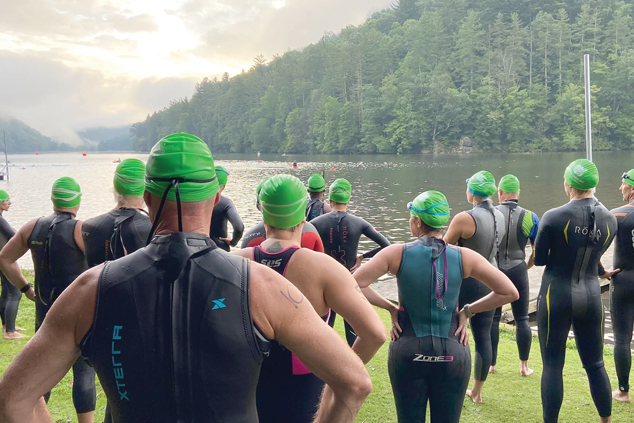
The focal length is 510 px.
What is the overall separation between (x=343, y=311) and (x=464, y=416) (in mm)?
3107

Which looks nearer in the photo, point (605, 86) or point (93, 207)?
point (93, 207)

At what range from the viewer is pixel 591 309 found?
4.20 m

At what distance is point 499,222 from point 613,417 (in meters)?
2.03

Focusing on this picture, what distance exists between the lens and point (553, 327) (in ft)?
14.0

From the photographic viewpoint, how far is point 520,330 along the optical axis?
5.78 metres

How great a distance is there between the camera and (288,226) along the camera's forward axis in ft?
8.40

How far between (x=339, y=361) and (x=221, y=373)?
346mm

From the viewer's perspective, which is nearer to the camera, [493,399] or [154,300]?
[154,300]

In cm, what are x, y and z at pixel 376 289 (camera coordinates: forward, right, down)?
(948, 110, 144)

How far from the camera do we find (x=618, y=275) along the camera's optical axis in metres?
4.97

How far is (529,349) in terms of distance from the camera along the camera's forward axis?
580 cm

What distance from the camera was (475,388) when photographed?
16.6 ft

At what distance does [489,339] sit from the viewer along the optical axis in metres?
5.06

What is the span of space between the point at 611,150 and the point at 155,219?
77.7 m

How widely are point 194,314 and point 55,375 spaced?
18.0 inches

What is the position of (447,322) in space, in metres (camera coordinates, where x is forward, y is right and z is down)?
(3.34, 0.85, 0.72)

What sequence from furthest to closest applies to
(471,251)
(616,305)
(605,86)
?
1. (605,86)
2. (616,305)
3. (471,251)

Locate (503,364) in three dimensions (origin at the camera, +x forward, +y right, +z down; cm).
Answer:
(615, 223, 183)

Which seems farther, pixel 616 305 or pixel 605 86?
pixel 605 86

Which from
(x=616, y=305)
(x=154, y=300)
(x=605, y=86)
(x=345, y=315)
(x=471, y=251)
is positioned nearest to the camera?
(x=154, y=300)

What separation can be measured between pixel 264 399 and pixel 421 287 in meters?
1.31

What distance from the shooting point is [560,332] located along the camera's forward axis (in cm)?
424
